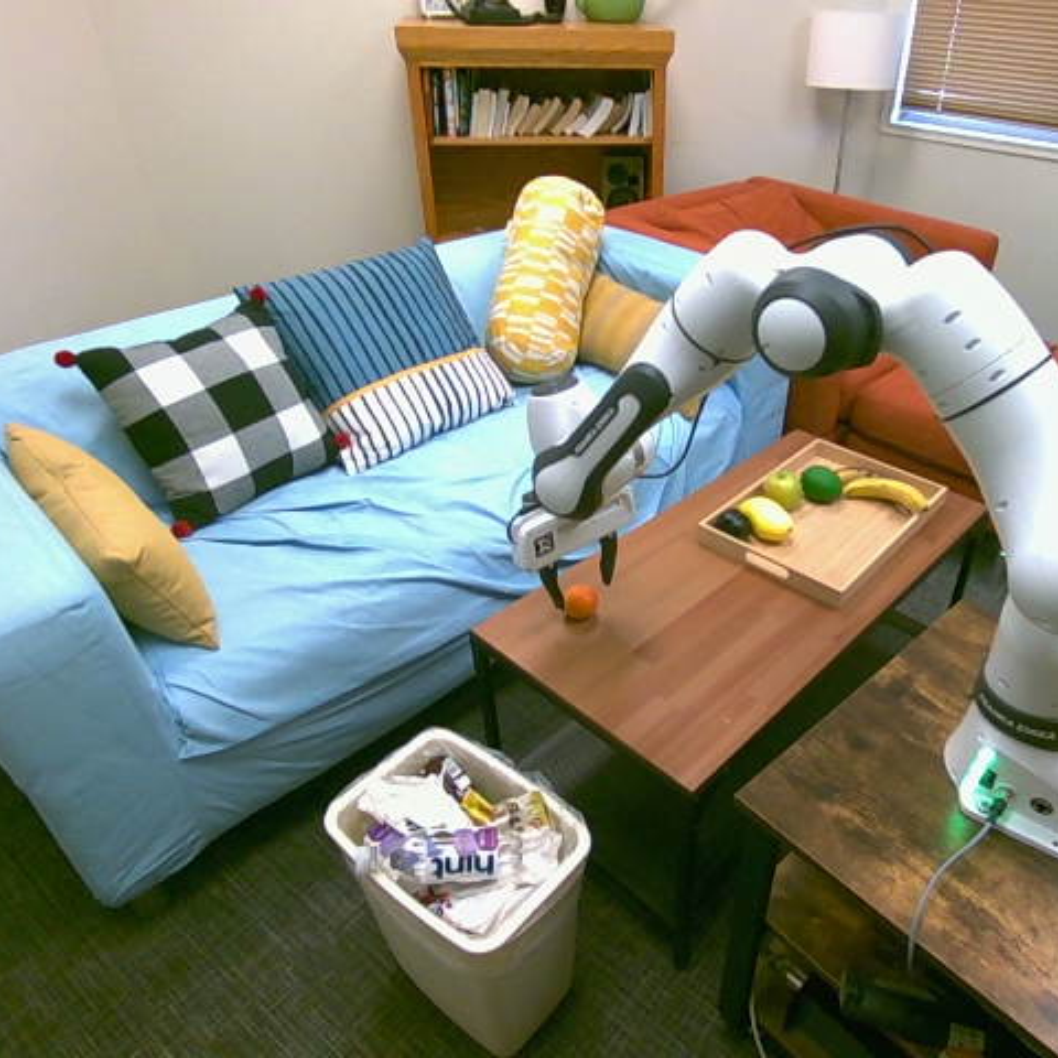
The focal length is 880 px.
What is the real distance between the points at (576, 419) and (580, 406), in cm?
2.0
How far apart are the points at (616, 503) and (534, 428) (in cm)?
19.4
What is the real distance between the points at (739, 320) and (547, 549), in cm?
47.9
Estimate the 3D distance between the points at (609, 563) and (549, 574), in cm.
10.8
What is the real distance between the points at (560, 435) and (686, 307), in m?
0.294
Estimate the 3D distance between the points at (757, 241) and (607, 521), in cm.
52.3
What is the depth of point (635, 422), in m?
0.979
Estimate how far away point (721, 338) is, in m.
0.918
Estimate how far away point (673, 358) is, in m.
0.949
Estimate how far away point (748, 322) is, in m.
0.902
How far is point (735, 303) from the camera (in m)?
0.889
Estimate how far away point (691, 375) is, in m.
0.954
